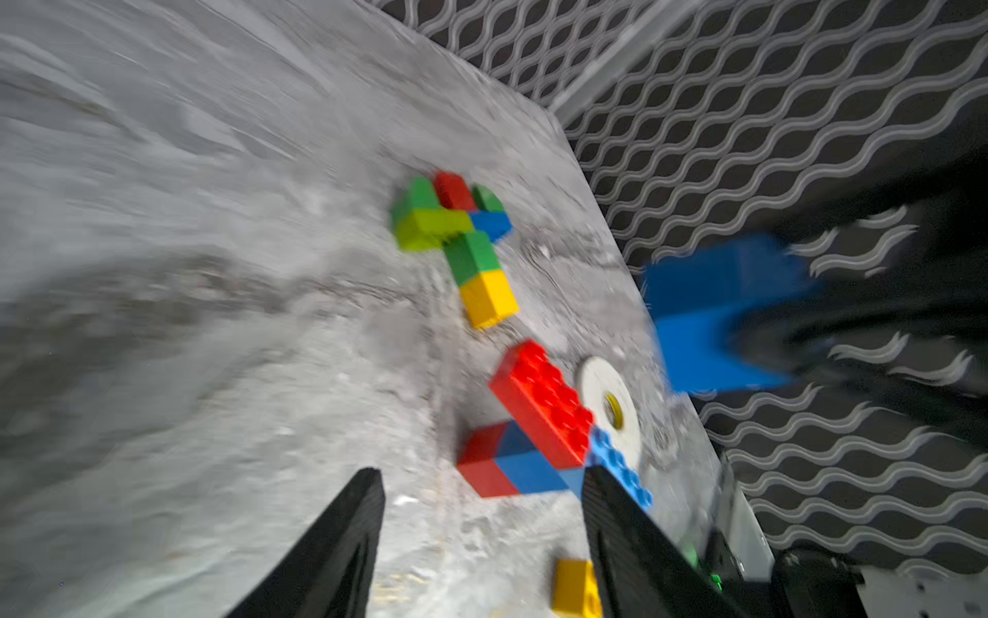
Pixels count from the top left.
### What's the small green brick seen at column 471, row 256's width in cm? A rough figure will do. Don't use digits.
Four centimetres

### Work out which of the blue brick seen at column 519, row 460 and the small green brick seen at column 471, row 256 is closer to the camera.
The blue brick

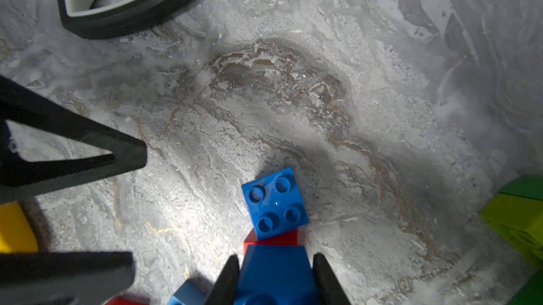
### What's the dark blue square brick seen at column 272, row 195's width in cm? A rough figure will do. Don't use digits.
Three centimetres

